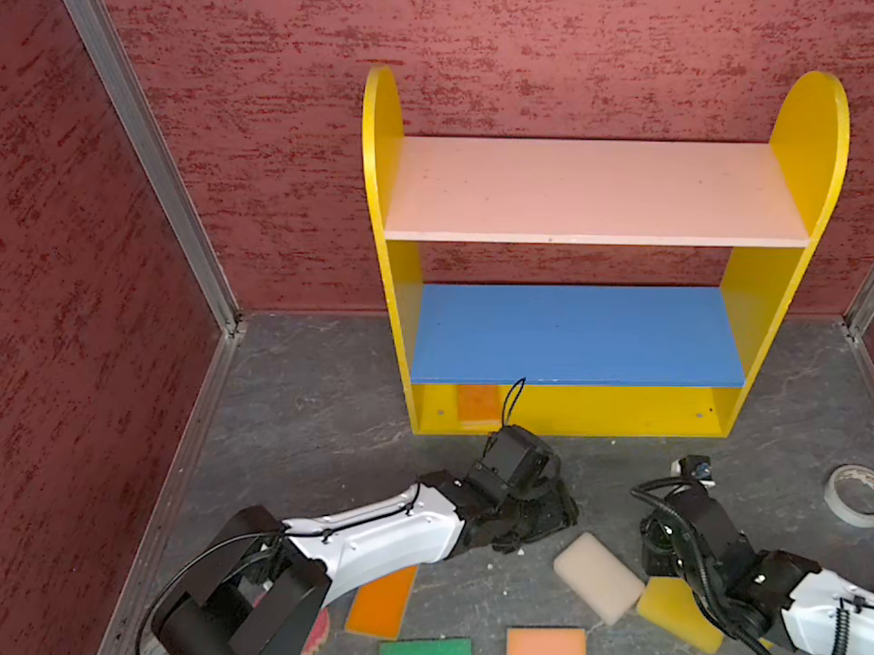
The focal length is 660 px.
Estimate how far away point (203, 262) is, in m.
1.15
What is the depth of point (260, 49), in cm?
89.2
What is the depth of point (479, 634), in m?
0.86
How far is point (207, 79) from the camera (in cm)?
92.6
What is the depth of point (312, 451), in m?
1.05
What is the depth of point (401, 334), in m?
0.89
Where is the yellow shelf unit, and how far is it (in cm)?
(591, 360), 91.9 cm
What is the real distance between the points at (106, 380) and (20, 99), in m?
0.35
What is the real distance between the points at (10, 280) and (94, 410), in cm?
20.9
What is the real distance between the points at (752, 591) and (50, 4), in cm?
104.3
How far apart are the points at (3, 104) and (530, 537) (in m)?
0.77
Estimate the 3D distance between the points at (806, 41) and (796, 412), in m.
0.57
